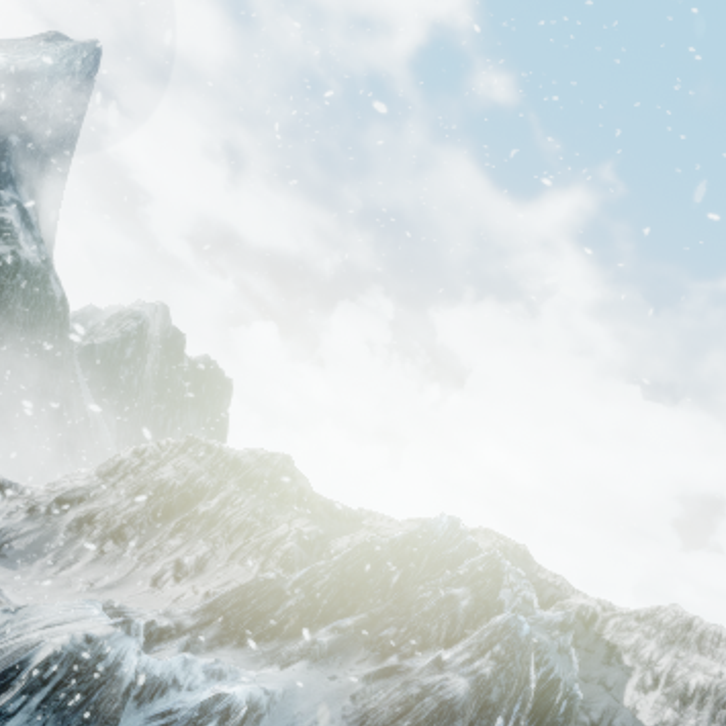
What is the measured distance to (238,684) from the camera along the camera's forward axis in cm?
847

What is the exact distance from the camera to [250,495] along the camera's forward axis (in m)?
16.6

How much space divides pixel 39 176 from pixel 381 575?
169ft

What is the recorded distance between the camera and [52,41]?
66357mm

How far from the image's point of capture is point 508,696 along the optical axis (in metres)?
9.37

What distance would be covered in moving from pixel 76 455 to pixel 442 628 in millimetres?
32451

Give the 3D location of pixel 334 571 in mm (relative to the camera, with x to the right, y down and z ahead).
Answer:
(-512, 3981, 11906)

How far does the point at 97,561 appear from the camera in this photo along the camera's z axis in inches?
562

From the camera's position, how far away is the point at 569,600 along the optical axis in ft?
46.9

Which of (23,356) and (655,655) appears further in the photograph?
(23,356)

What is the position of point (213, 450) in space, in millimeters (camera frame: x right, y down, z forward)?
(-3929, 2495, 17660)

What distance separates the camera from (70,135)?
204 ft

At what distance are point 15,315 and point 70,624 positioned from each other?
33.1 metres

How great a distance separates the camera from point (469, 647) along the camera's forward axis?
10233 mm

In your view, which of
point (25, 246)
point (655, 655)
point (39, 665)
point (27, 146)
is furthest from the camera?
point (27, 146)

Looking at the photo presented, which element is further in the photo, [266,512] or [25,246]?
[25,246]

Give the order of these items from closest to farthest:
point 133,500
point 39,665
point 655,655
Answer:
point 39,665 → point 655,655 → point 133,500

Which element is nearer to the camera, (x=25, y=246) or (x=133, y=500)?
(x=133, y=500)

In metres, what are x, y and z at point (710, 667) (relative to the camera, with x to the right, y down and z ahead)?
(6.60, 5.80, 11.26)

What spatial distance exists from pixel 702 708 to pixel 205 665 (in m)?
8.49

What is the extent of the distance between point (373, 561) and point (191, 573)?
4.45 m

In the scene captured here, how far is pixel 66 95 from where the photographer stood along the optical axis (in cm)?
6131

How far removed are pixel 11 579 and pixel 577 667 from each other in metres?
11.0
